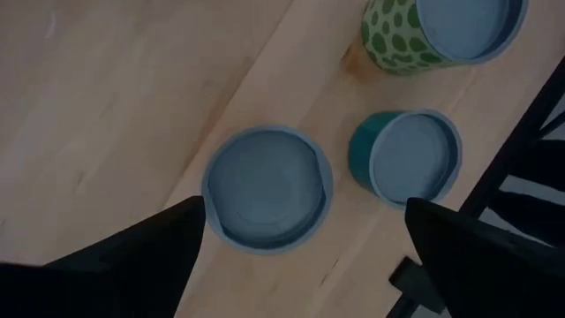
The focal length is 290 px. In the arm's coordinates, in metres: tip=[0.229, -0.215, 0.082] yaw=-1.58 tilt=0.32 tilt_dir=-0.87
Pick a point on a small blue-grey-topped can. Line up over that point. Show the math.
Small blue-grey-topped can: pixel (404, 144)
Where the gripper would land: (285, 188)
Gap right in the image ≈ 0.084 m
Gap up in the image ≈ 0.020 m
Image right, in the arm's axes = (cos(yaw), sin(yaw)) = (cos(-1.58), sin(-1.58)) = (-0.009, -1.000)
Image up, in the arm's axes = (-sin(yaw), cos(yaw)) = (1.000, -0.009)
Move = gap right × image right + gap up × image up = 0.084 × (-0.009, -1.000) + 0.020 × (1.000, -0.009) = (0.019, -0.084) m
Goal = tip + move = (0.229, -0.215) + (0.019, -0.084) = (0.248, -0.299) m
Length of the move = √(0.019² + (-0.084)²) = 0.086 m
Lined up before the move (within 0.02 m)? 0.086 ≥ 0.02, so no
